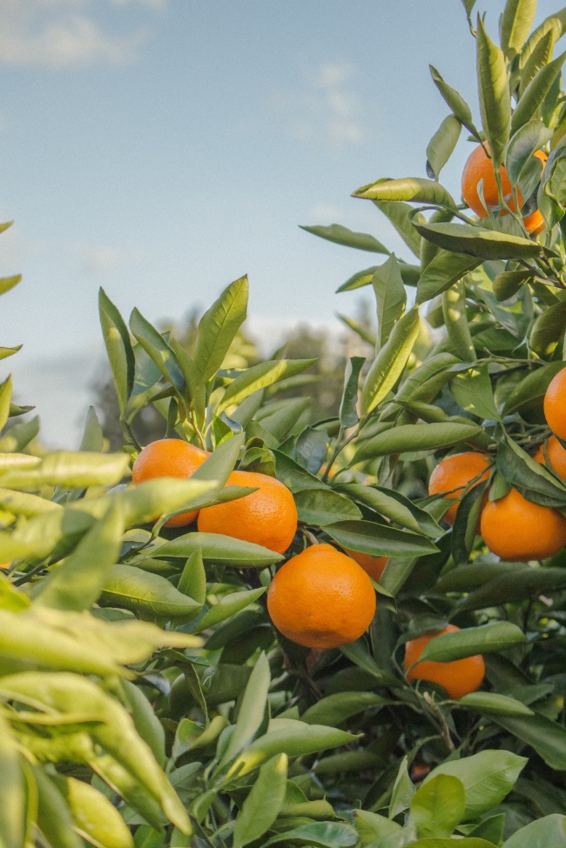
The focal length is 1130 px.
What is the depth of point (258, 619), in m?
0.838
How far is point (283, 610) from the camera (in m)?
0.734
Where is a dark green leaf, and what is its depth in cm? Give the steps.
Position in the image: (348, 237)
Edge pixels: (301, 226), (388, 250)
Apparent size = sqrt((388 - 301)**2 + (250 - 226)**2) = 90 px
Real size ~ 7.2 cm
Depth = focal length * real size / apparent size = 1130 * 7.2 / 90 = 90.4 cm
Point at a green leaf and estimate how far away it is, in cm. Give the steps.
Position in the image: (494, 94)
Edge pixels: (478, 16), (497, 169)
Apparent size = sqrt((497 - 478)**2 + (169 - 16)**2) = 154 px
Real size ~ 9.6 cm
Depth = focal length * real size / apparent size = 1130 * 9.6 / 154 = 70.4 cm
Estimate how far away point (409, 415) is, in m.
0.803
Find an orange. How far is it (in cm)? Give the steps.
Position in the image: (321, 598)
Edge pixels: (269, 588), (374, 609)
Apparent size = sqrt((374 - 269)**2 + (609 - 588)**2) = 107 px
Real size ~ 6.9 cm
Depth = focal length * real size / apparent size = 1130 * 6.9 / 107 = 72.9 cm
